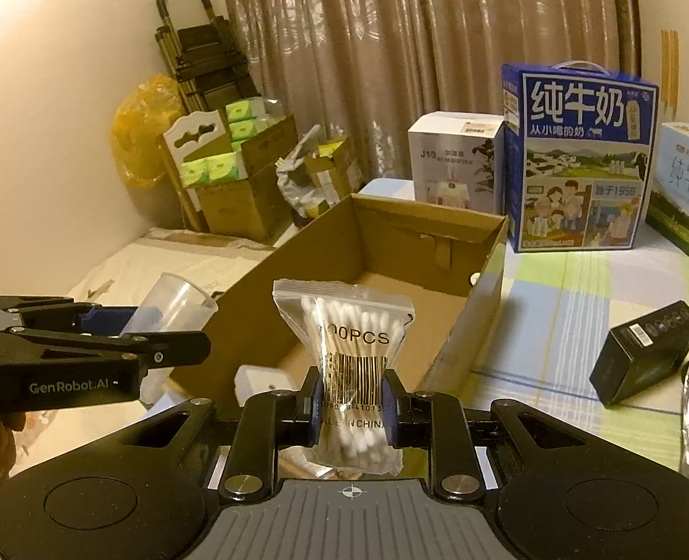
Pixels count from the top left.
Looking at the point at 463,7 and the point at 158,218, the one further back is the point at 158,218.
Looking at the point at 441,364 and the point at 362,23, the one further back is the point at 362,23.
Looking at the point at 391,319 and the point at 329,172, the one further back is the point at 329,172.
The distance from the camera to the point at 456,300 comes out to 47.2 centimeters.
